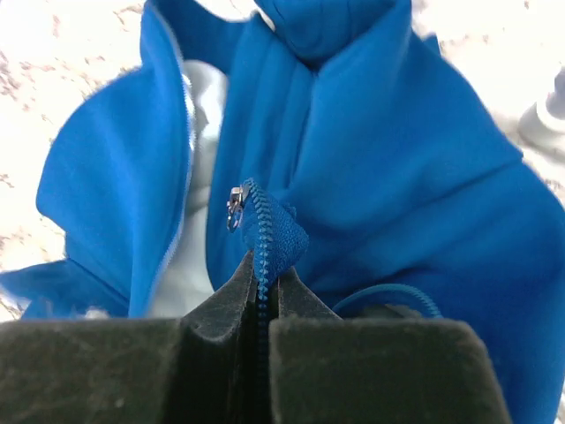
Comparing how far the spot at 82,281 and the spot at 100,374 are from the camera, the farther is the spot at 82,281.
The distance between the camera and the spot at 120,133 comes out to eleven inches.
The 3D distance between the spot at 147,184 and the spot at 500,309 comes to ten inches.
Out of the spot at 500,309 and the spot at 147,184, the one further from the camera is the spot at 147,184.
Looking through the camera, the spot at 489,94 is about twelve inches away.
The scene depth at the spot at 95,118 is twelve inches.
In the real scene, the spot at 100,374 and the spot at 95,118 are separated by thirteen inches, point to point.
